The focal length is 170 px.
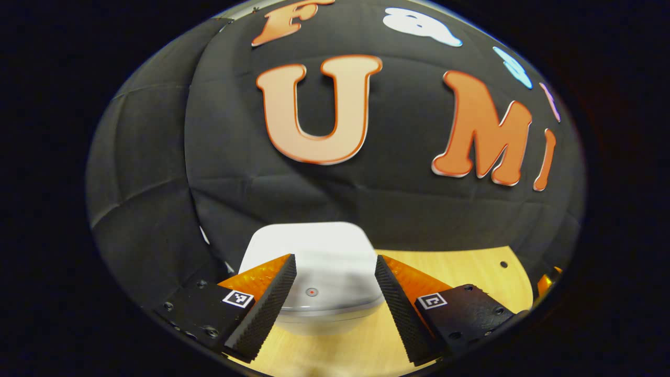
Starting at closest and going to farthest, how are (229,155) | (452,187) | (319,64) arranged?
1. (319,64)
2. (452,187)
3. (229,155)

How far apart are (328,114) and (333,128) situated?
3.6cm

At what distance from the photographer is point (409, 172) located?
13.55 inches

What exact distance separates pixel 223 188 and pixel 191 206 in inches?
7.11

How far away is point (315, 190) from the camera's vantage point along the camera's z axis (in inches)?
17.41

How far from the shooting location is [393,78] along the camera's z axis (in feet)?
0.799

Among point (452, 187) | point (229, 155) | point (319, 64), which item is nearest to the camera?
point (319, 64)

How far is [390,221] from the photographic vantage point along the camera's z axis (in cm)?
43.7

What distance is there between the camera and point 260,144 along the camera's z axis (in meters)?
0.394

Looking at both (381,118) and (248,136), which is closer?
(381,118)

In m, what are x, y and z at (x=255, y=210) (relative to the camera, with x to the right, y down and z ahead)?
(-0.251, 0.069, 0.488)

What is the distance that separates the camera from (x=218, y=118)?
341 mm

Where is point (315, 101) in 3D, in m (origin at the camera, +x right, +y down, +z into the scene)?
(-0.042, -0.221, 0.315)

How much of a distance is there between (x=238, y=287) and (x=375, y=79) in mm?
391

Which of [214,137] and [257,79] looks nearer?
[257,79]

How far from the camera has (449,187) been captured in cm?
34.0

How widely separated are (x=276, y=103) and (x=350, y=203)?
344 millimetres

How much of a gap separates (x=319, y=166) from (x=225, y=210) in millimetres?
374

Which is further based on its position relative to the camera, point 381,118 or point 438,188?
point 438,188

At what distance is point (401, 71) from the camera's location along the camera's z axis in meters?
0.233

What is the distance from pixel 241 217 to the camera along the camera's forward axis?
506mm

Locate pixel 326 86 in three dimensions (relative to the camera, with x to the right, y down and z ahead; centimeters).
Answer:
(-1.8, -25.2, 29.0)

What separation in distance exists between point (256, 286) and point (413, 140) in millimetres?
361
